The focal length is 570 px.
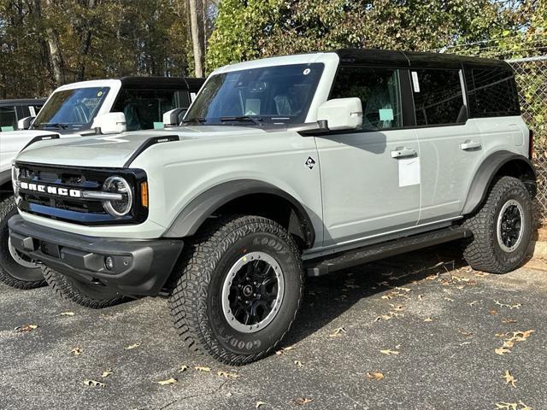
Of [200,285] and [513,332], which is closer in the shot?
[200,285]

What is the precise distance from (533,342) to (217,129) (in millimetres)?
2631

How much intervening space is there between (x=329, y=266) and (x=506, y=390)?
1.36 meters

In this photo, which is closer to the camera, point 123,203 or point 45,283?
point 123,203

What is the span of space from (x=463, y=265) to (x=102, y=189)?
403 centimetres

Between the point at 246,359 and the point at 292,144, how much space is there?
1.42 m

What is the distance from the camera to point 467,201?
5.10 m

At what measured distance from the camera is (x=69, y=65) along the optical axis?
25.9 metres

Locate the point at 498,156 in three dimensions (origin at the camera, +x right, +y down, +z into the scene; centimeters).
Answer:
(207, -44, 525)

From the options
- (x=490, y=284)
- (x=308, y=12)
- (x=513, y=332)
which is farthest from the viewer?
(x=308, y=12)

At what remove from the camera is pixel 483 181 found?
16.7 ft

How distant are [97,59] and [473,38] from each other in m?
17.9

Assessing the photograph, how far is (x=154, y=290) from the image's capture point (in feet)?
10.9

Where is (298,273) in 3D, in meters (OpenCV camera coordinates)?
(0.17, 0.46, 3.79)

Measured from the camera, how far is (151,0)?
27516mm

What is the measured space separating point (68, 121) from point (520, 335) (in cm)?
527

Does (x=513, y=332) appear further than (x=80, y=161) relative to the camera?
Yes

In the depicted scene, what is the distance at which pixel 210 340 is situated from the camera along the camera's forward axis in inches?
135

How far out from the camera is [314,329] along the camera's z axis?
4.24 metres

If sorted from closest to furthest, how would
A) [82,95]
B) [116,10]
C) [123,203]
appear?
[123,203], [82,95], [116,10]

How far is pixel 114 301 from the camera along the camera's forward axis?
4.91 metres

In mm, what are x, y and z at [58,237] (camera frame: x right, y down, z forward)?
(-1329, 198, 3539)

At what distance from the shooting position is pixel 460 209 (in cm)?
508
